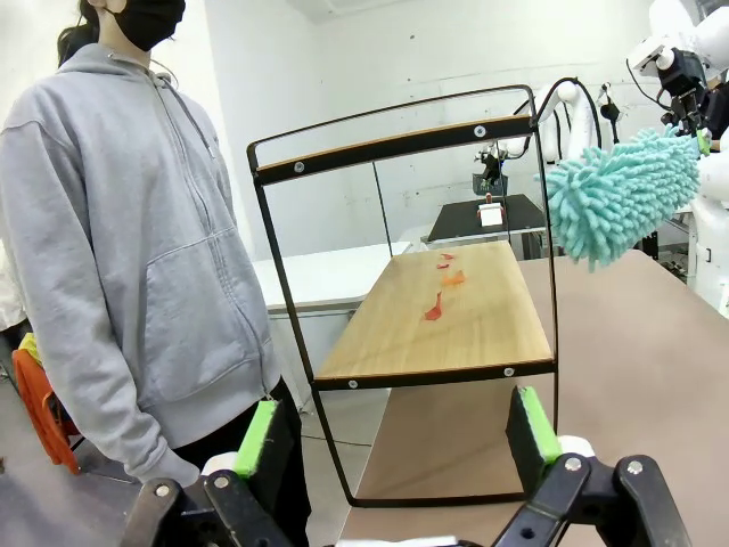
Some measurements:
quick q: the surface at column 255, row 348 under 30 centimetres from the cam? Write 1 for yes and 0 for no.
0

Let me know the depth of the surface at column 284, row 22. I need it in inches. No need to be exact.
Roughly 99 inches from the viewpoint.

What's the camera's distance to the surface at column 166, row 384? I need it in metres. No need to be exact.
I'd estimate 0.47 metres.

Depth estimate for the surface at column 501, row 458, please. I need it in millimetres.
Maybe 406 millimetres.

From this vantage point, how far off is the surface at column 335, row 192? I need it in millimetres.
Depth: 3267 millimetres.

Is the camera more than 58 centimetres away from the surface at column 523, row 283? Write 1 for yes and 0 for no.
0

